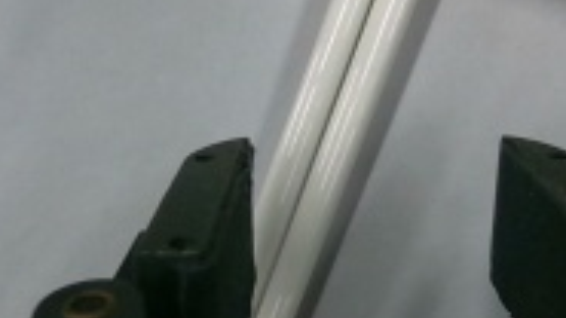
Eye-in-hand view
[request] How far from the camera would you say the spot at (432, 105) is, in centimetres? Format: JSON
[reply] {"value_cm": 12.7}
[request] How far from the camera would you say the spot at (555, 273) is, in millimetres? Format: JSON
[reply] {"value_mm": 80}
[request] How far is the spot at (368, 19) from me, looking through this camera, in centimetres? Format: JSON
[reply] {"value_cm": 13.0}
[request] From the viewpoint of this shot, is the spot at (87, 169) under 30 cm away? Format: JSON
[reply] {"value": true}
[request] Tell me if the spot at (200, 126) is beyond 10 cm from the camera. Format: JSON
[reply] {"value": true}
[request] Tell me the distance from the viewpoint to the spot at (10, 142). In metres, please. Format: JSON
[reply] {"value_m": 0.139}
